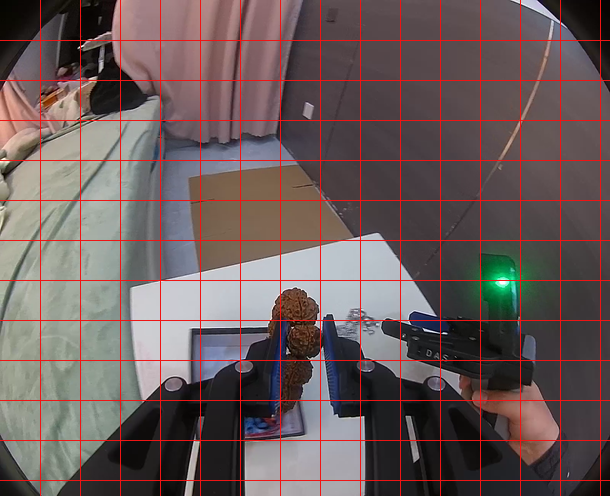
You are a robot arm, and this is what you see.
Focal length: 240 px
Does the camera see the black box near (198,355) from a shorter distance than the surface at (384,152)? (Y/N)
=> Y
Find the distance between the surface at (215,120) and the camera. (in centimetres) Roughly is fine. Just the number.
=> 126
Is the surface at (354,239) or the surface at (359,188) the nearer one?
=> surface at (354,239)
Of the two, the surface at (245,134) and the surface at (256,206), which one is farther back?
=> surface at (245,134)
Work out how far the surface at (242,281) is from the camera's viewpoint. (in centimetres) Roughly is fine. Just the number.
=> 33
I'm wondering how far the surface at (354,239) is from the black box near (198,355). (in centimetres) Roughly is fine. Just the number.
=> 32
